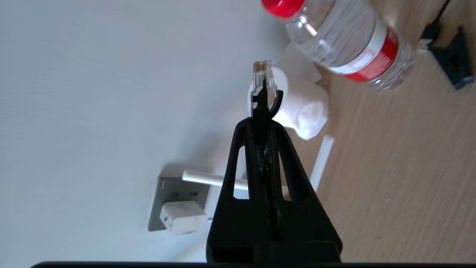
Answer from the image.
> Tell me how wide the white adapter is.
Approximately 52 millimeters.
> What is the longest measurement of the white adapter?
Approximately 75 millimeters.
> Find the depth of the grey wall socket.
Approximately 384 millimeters.
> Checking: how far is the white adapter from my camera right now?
Approximately 361 millimeters.
